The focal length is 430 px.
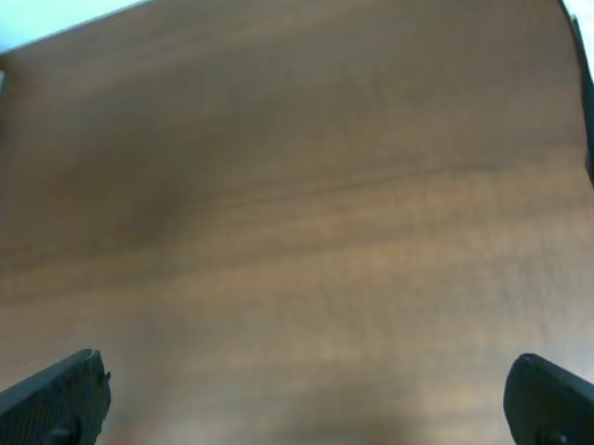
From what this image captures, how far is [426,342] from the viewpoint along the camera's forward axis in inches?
17.53

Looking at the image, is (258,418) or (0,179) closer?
(258,418)

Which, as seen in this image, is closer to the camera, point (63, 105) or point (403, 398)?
point (403, 398)

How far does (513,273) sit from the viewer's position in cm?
43.9

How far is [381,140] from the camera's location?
1.711 ft

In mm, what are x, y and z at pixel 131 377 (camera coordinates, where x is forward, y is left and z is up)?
(535, 205, -192)

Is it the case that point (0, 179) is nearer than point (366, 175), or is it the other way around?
point (366, 175)

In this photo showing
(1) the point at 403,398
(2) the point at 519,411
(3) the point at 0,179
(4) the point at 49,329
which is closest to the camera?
(2) the point at 519,411

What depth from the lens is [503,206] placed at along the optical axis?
0.46 metres

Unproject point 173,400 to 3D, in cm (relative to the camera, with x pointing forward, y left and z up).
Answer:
(51.0, 14.6, -21.1)

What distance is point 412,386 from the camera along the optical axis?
17.25 inches

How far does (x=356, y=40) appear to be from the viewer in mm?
573

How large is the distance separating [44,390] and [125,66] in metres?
0.72

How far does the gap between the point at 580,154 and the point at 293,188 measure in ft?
1.06

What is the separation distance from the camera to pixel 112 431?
0.52m

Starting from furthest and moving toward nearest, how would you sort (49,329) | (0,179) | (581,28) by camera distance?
(0,179), (49,329), (581,28)

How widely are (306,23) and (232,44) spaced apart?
0.378 feet

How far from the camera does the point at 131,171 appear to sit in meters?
0.63

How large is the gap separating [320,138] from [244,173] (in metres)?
0.11

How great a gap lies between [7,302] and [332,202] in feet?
1.63

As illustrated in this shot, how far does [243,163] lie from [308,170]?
0.307 feet

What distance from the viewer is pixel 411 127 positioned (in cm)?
51.4

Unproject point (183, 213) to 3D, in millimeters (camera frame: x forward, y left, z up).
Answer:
(577, 151, 12)
